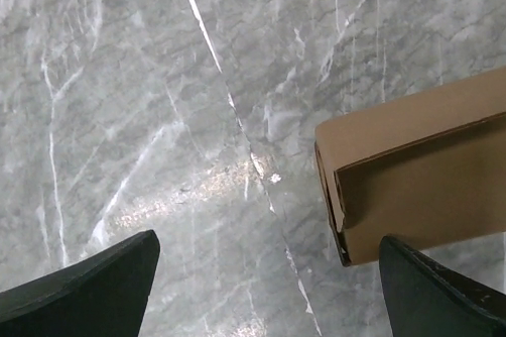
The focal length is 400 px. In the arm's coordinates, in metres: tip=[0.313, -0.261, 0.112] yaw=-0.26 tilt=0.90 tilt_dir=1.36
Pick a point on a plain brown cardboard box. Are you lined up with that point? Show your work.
Plain brown cardboard box: pixel (496, 151)
Spot straight below the gripper: (283, 226)
Error right in the image ≈ 0.084 m
Error up in the image ≈ 0.035 m
Image right, in the arm's axes = (cos(yaw), sin(yaw)) = (cos(-0.26), sin(-0.26)) = (0.966, -0.257)
Image up, in the arm's axes = (-sin(yaw), cos(yaw)) = (0.257, 0.966)
Move = error right × image right + error up × image up = 0.084 × (0.966, -0.257) + 0.035 × (0.257, 0.966) = (0.090, 0.012) m
Goal = tip + move = (0.313, -0.261) + (0.090, 0.012) = (0.403, -0.249) m
Length of the move = √(0.090² + 0.012²) = 0.091 m
Lined up (within 0.02 m)? 0.091 ≥ 0.02, so no
